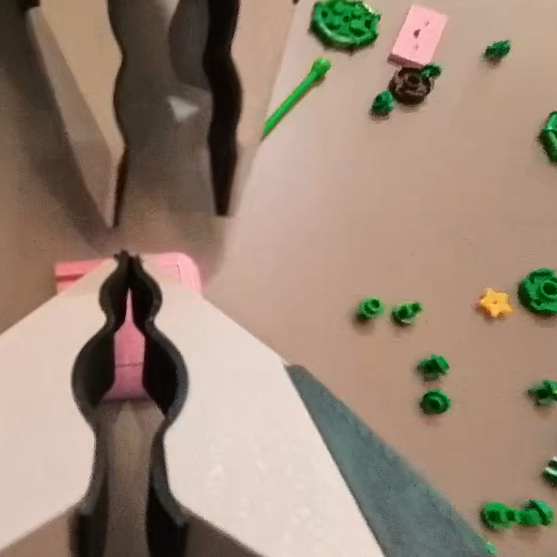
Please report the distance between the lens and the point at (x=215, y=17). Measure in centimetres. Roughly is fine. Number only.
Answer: 17
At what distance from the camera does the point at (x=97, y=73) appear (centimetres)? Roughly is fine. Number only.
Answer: 14
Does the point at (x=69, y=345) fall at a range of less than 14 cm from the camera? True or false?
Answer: true
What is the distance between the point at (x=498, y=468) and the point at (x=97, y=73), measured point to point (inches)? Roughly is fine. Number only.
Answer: 7
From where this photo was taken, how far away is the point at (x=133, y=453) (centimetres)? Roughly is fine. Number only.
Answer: 16
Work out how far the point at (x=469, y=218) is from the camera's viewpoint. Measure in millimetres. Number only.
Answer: 228
